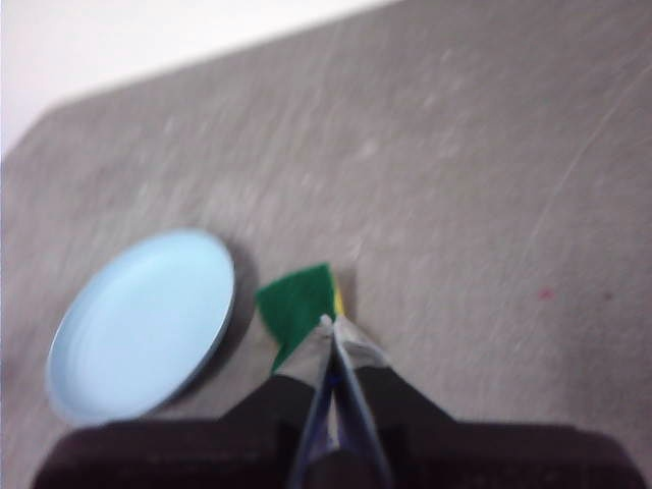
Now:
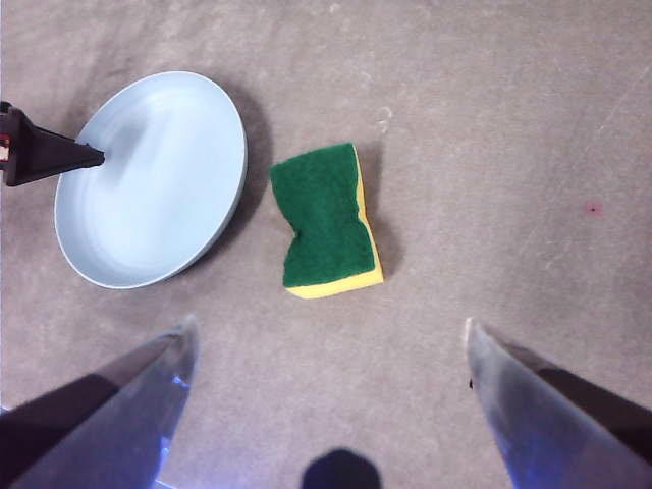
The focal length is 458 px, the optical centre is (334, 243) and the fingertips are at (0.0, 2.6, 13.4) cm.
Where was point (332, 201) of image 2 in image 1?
[313, 311]
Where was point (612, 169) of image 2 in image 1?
[553, 261]
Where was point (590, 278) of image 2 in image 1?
[559, 352]
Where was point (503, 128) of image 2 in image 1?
[455, 243]
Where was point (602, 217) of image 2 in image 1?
[555, 299]
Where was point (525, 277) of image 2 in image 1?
[500, 360]
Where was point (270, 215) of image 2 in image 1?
[257, 339]
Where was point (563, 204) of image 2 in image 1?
[519, 293]
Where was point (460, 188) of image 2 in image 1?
[427, 293]
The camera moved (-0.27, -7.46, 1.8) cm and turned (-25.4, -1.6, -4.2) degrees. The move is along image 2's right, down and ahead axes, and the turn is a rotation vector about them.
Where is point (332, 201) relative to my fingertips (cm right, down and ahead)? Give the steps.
Same point in image 1: (313, 311)
Lens distortion: small
Without the rotation = (313, 311) rotated by (25.4, 1.6, 4.2) degrees = (328, 102)
Disparity in y = 102 - 201 = -99 px
Pixels from centre = 102 - 243 = -141 px
Depth = (focal length × move down - pixels from centre × move ahead) / disparity = (458 × (-7.46) - (-141) × 1.8) / (-99) = (-3416.68 - (-253.8)) / (-99) = -3162.88 / (-99) = 31.9 cm
Right of the camera = (x - centre x) × depth / focal length = (332 - 334) × 31.9 / 458 = -0.1 cm
Down from the camera = (y - centre y) × depth / focal length = (201 - 243) × 31.9 / 458 = -2.9 cm
From the fingertips = (right, down, depth) - fingertips = (-0.1, -2.9, 31.9) - (0.0, 2.6, 13.4) = (-0.1, -5.5, 18.5) cm
Is that point where the fingertips would close? no
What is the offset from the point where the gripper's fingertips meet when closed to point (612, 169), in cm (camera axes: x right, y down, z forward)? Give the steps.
Same point in image 1: (553, 261)
Lens distortion: small
Without the rotation = (553, 261) rotated by (25.4, 1.6, 4.2) degrees = (593, 65)
Disparity in y = 65 - 169 = -104 px
Pixels from centre = 65 - 243 = -178 px
Depth = (focal length × move down - pixels from centre × move ahead) / disparity = (458 × (-7.46) - (-178) × 1.8) / (-104) = (-3416.68 - (-320.4)) / (-104) = -3096.28 / (-104) = 29.8 cm
Right of the camera = (x - centre x) × depth / focal length = (612 - 334) × 29.8 / 458 = 18.1 cm
Down from the camera = (y - centre y) × depth / focal length = (169 - 243) × 29.8 / 458 = -4.8 cm
From the fingertips = (right, down, depth) - fingertips = (18.1, -4.8, 29.8) - (0.0, 2.6, 13.4) = (18.1, -7.4, 16.4) cm
Is that point where the fingertips would close? no
